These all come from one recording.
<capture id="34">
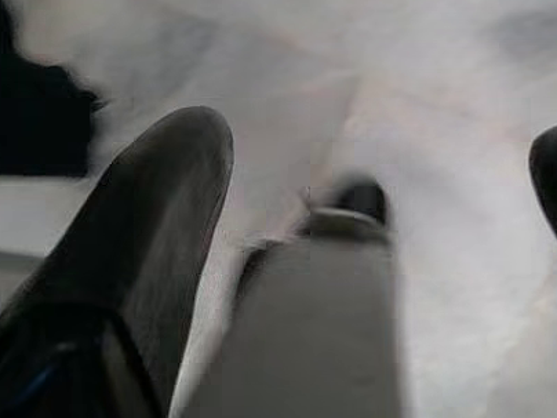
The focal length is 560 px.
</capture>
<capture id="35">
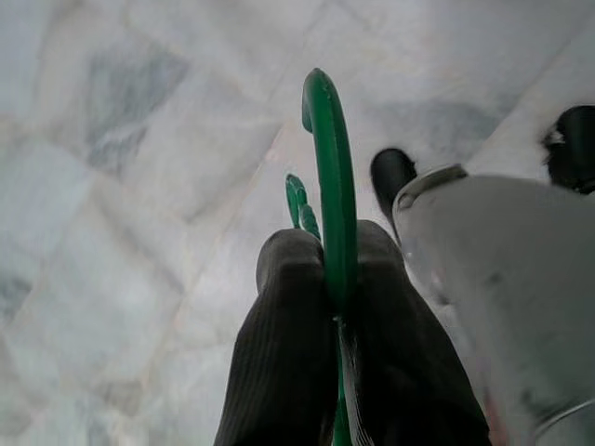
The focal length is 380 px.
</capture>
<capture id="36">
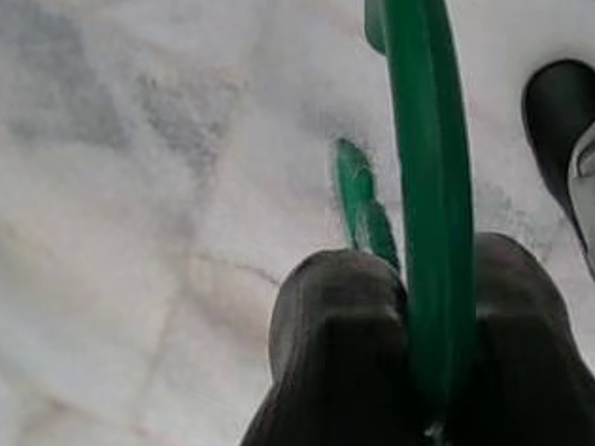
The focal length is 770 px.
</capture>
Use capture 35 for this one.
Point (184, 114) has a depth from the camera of 637mm.
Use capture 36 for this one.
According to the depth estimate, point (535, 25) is 567mm from the camera.
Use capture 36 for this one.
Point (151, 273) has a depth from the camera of 712mm.
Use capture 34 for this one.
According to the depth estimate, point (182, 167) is 79mm from the camera.
